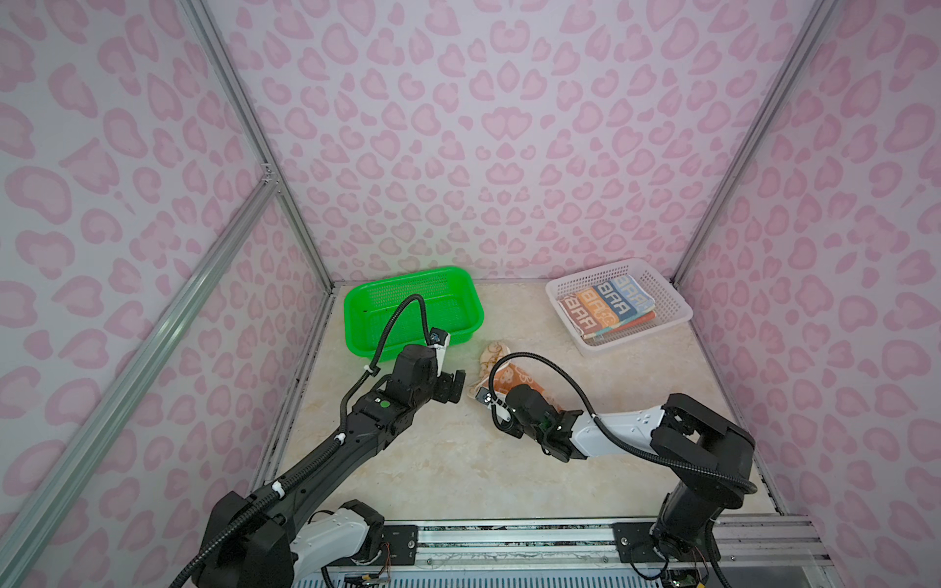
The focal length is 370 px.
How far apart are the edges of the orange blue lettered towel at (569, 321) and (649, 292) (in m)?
0.274
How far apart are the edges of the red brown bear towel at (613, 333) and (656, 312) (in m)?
0.148
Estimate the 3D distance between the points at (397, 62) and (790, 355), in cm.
108.9
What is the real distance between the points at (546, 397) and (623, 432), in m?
0.392
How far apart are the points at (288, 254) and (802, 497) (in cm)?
139.8
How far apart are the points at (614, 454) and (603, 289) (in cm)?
63.6
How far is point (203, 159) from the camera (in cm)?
74.1
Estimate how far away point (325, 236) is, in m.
1.128
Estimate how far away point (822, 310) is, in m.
0.753
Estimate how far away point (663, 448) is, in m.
0.469
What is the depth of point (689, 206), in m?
1.052
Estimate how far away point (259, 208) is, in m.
0.849
